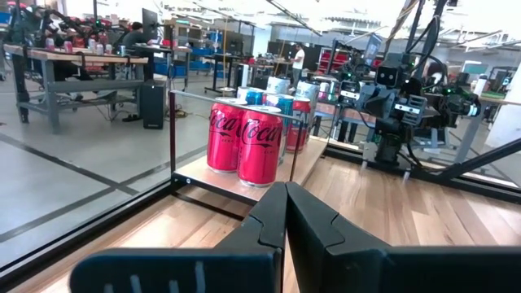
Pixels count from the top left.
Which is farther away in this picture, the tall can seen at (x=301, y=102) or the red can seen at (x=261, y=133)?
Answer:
My answer is the tall can.
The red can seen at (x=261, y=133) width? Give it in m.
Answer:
0.061 metres, roughly.
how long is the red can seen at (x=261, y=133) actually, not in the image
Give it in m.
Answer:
Probably 0.116 metres.
